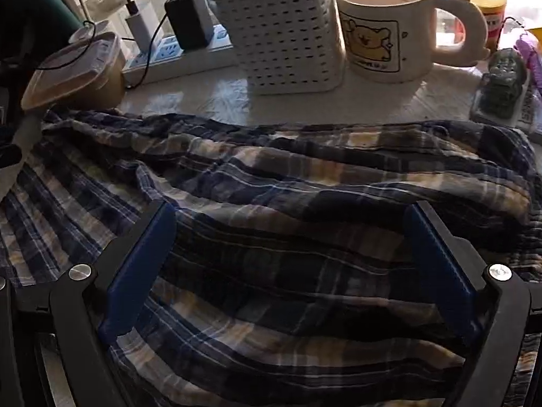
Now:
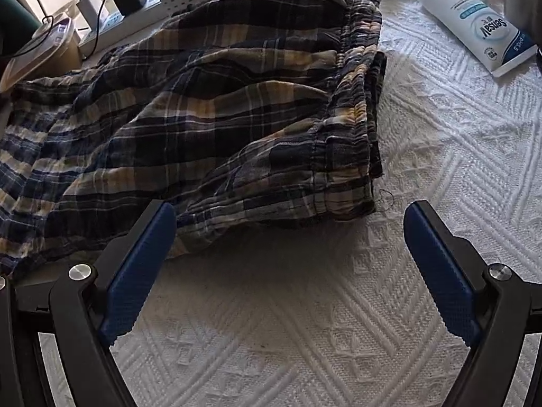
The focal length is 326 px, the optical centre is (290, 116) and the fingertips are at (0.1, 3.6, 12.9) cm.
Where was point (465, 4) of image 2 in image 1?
out of view
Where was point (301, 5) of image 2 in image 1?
[484, 226]
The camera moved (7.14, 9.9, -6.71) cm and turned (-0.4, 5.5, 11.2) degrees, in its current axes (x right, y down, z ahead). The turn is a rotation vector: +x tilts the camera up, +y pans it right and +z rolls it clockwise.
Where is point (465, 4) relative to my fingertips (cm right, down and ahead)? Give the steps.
Match in image 1: out of view, so can't triangulate
Estimated depth ≈ 20.9 cm
Right of the camera ≈ 13.2 cm
Down from the camera ≈ -8.4 cm
Offset = (right, down, depth) - fingertips = (13.2, -8.4, 20.9) - (0.1, 3.6, 12.9) = (13.1, -12.0, 8.0) cm
Is that point where the fingertips would close? no
